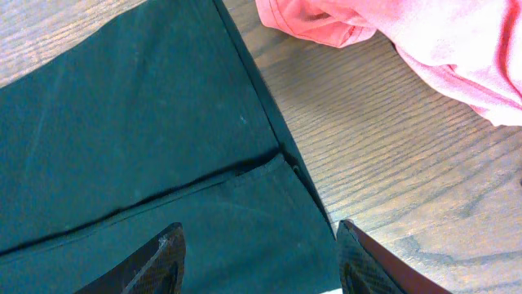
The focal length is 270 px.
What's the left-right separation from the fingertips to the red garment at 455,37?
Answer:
Probably 14.1 centimetres to the right.
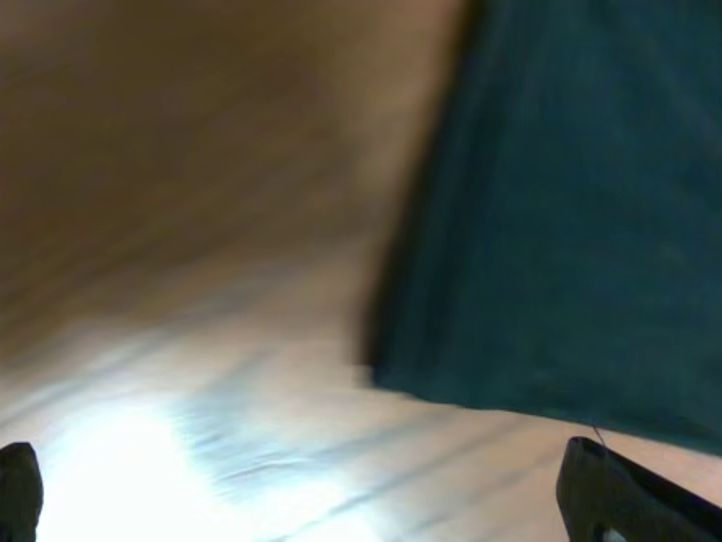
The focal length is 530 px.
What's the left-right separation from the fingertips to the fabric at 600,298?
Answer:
Probably 10.0 centimetres to the right.
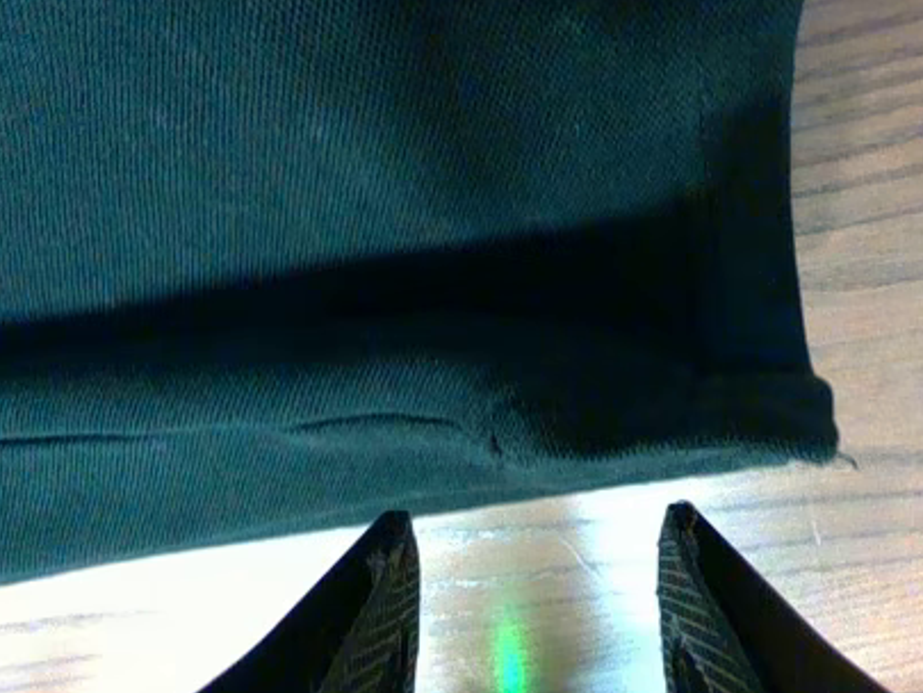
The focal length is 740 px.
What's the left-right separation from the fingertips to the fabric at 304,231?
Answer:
Probably 4.0 centimetres to the left.
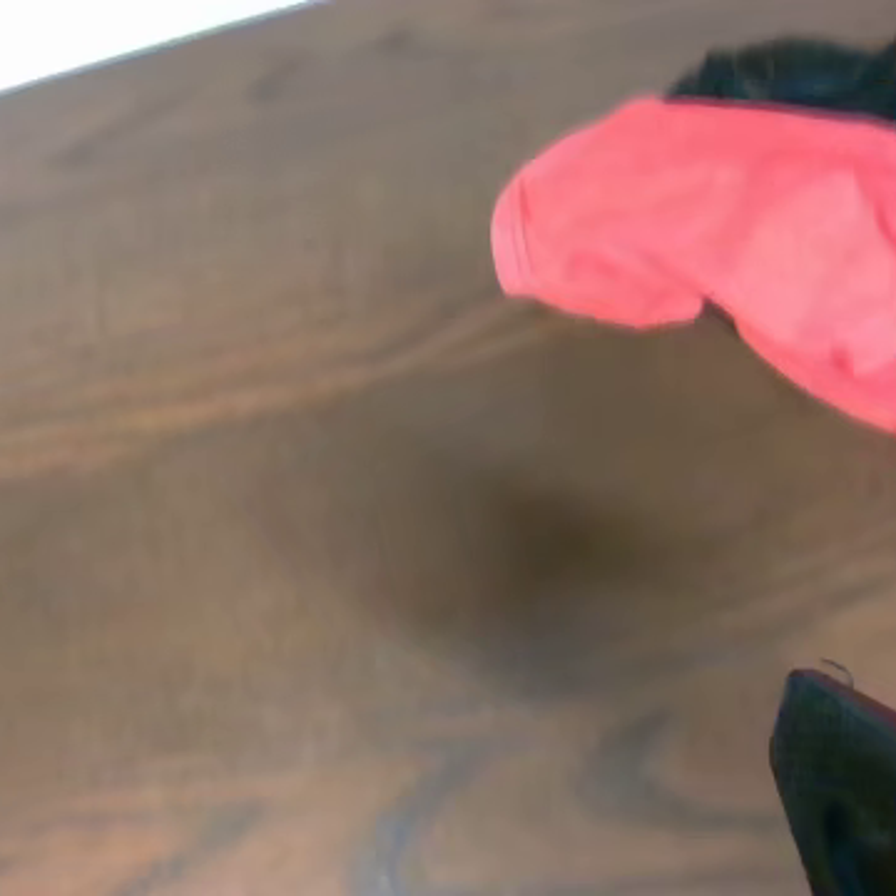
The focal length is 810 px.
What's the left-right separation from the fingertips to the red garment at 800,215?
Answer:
Probably 18.9 centimetres to the right.
